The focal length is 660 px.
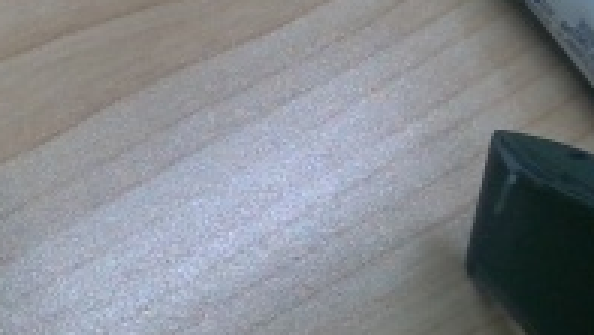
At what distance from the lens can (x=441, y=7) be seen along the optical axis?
0.437 ft

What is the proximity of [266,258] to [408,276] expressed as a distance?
0.023 metres

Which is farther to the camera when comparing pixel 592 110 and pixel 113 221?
pixel 592 110

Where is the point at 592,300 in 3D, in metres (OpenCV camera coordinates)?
(0.031, 0.015, 0.078)

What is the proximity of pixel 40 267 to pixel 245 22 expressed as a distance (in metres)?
0.058

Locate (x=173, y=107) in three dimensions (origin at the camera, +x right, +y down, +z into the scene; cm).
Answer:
(-2.2, -1.1, 11.3)

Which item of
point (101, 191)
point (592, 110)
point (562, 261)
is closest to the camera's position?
point (562, 261)

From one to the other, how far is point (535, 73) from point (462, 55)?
13 mm

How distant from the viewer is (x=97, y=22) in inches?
4.60

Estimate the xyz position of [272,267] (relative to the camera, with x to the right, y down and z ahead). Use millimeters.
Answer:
(-4, 16, 104)

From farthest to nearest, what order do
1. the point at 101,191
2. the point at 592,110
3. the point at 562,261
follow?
the point at 592,110, the point at 101,191, the point at 562,261

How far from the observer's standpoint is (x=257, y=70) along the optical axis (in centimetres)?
11.9

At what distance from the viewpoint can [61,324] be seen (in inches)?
3.68

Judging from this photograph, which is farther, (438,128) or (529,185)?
(438,128)

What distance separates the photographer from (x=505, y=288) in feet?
0.306

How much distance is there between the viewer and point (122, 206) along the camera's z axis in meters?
0.103

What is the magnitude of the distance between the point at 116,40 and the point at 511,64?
0.073 m

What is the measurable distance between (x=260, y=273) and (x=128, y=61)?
0.045 metres

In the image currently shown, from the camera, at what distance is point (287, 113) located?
0.383 ft

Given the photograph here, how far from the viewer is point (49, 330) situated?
0.093 metres

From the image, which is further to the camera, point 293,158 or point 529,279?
point 293,158

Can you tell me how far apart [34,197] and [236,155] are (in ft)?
0.113

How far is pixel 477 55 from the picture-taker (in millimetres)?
130
